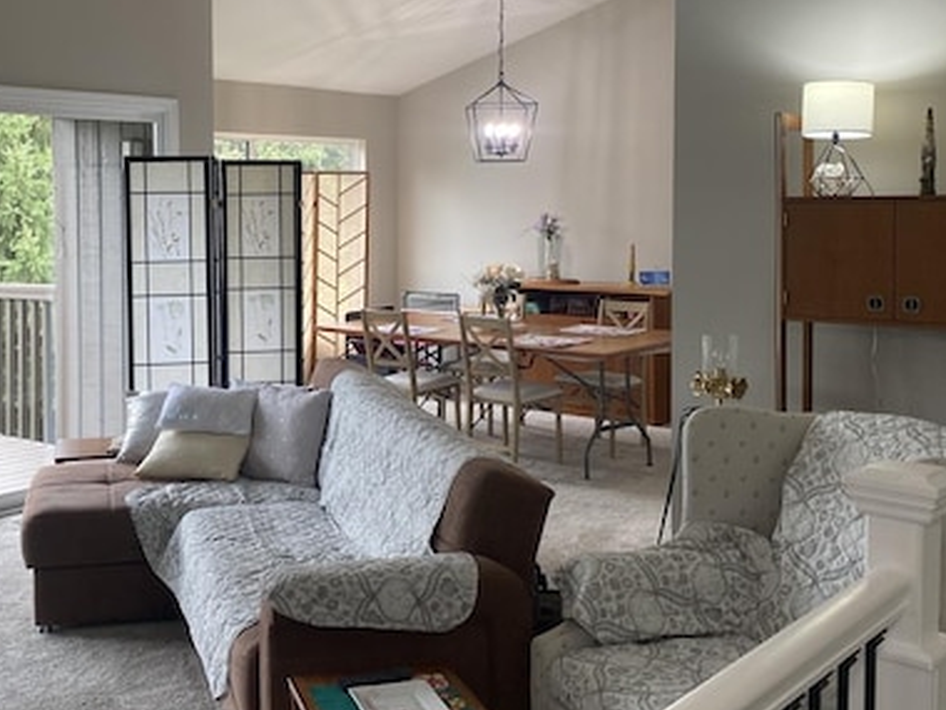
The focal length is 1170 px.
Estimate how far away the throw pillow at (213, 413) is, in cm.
445.7
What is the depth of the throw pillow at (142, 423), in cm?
453.5
